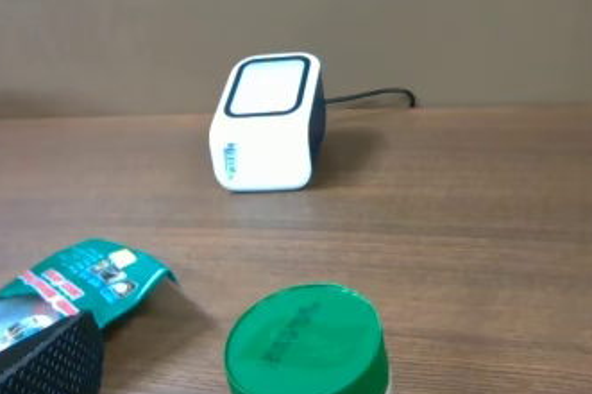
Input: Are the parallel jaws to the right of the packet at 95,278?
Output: yes
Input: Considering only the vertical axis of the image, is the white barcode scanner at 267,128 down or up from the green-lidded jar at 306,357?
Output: up
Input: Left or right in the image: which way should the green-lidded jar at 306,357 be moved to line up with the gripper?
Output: right
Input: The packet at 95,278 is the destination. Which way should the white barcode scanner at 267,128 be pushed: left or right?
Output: left
